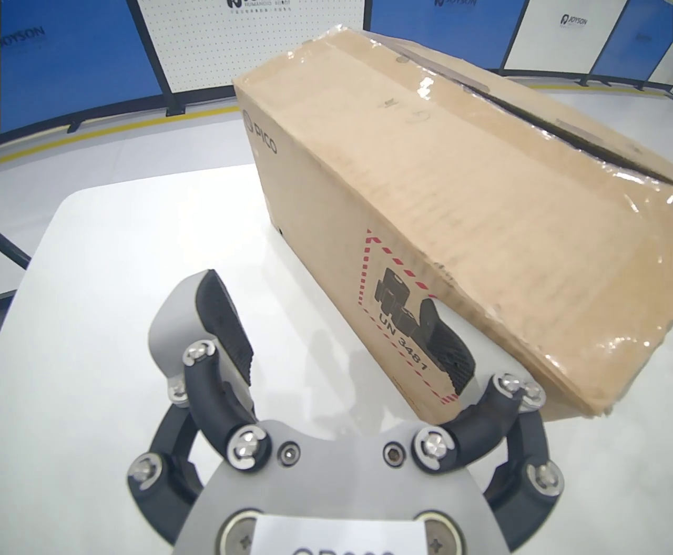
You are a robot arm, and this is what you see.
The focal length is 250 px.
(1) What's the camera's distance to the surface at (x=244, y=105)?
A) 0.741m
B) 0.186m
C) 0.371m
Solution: B) 0.186m
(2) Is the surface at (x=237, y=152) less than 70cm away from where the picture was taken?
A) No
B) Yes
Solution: A) No
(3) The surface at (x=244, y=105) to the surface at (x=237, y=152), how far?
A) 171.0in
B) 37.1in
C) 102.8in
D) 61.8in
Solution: D) 61.8in
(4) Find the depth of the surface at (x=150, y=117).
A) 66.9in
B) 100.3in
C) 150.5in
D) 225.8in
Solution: A) 66.9in
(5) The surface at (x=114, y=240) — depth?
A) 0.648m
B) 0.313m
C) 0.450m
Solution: B) 0.313m
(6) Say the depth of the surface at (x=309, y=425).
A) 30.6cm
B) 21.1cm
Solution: B) 21.1cm
